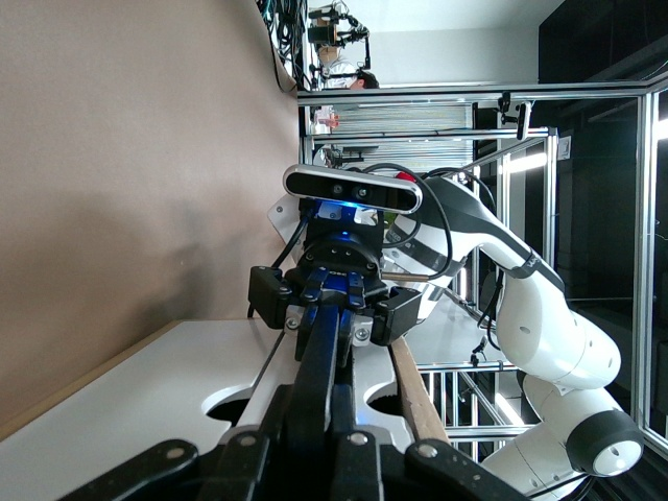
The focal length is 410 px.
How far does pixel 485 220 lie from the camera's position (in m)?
0.507

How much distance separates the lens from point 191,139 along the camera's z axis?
0.444 m

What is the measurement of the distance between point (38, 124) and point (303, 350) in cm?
19.3

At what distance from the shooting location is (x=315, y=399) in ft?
0.417

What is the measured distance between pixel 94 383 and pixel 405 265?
13.80 inches

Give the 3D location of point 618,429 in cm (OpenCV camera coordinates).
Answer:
(39.1, 24.3, 55.8)

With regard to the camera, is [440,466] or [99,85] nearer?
[440,466]

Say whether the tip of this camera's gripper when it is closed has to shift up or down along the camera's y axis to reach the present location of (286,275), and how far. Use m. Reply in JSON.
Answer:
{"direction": "up", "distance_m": 0.048}

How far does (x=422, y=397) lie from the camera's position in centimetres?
20.3

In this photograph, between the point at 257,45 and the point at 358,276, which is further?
the point at 257,45

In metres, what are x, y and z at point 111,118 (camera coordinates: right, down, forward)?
(-0.165, -0.100, 0.293)

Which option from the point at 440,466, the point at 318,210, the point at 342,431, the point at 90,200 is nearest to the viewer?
the point at 440,466

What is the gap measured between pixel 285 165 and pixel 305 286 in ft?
2.936

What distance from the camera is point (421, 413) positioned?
0.612ft

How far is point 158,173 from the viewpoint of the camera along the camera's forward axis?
36.3 cm

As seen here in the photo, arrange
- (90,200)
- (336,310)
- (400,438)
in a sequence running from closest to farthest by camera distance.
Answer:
1. (400,438)
2. (336,310)
3. (90,200)

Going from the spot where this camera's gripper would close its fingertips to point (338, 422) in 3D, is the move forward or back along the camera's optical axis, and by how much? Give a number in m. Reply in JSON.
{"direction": "back", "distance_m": 0.035}

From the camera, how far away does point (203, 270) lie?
0.469 metres

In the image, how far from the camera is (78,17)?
0.260m

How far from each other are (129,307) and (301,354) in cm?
17.3

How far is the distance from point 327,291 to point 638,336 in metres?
1.554

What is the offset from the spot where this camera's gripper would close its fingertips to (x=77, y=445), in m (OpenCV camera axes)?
(-0.102, 0.020, 0.010)

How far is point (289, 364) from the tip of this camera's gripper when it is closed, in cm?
8.4

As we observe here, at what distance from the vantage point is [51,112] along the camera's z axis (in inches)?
9.17

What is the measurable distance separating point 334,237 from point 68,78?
19.9 cm

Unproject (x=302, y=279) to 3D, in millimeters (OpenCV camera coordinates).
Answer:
(-24, 17, 278)

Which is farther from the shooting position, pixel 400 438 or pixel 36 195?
pixel 36 195
